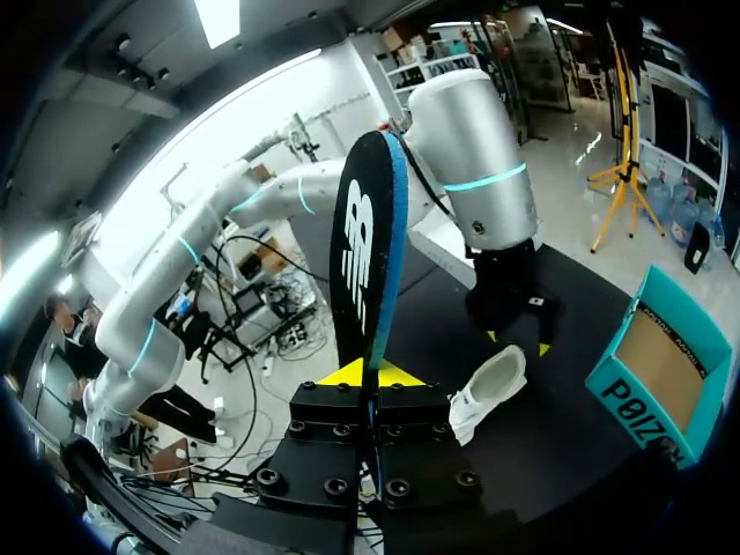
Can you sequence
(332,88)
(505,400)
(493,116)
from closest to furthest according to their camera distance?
1. (493,116)
2. (505,400)
3. (332,88)

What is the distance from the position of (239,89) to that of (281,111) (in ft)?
3.15

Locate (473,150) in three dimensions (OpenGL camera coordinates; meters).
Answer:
(0.093, 0.112, -0.191)

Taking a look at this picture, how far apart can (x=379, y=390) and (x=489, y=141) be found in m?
0.22

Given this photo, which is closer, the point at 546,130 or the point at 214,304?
the point at 214,304

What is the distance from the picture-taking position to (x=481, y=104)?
6.53 inches

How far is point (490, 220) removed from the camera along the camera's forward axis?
0.22 metres

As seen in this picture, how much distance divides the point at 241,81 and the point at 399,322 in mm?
4708

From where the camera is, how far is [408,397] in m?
0.08

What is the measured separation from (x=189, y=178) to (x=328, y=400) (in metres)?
5.04

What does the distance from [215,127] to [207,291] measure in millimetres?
3252

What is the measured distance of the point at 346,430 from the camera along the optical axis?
6.9cm

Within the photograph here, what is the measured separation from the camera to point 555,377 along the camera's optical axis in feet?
1.28

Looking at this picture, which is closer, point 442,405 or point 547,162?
point 442,405

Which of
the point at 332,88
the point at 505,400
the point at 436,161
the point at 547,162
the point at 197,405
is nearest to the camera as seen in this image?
the point at 436,161

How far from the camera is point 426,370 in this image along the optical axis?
557mm

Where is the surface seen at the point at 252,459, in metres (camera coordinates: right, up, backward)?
(-0.863, -1.354, -1.228)

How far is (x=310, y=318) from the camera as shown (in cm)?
199.0

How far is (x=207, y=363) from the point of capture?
7.204 ft

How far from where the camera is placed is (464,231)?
25.9 cm

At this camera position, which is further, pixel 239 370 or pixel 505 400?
pixel 239 370

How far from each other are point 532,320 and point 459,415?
0.32 m

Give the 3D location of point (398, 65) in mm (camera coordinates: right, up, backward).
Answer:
(546, 4289, -3694)
